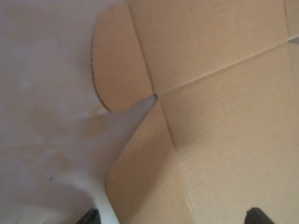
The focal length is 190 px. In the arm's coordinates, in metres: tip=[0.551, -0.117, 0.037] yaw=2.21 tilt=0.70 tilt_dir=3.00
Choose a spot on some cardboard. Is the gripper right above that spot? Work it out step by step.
Cardboard: pixel (222, 118)
Where the gripper would land: (152, 203)
Offset right in the picture ≈ 0.053 m
Offset up in the picture ≈ 0.046 m
Picture right, in the arm's axes = (cos(yaw), sin(yaw)) = (cos(2.21), sin(2.21)) = (-0.597, 0.803)
Picture up, in the arm's axes = (-sin(yaw), cos(yaw)) = (-0.803, -0.597)
Move = offset right × picture right + offset up × picture up = 0.053 × (-0.597, 0.803) + 0.046 × (-0.803, -0.597) = (-0.069, 0.015) m
Goal = tip + move = (0.551, -0.117) + (-0.069, 0.015) = (0.482, -0.102) m
Length of the move = √((-0.069)² + 0.015²) = 0.071 m
Lined up (within 0.02 m)? 0.071 ≥ 0.02, so no
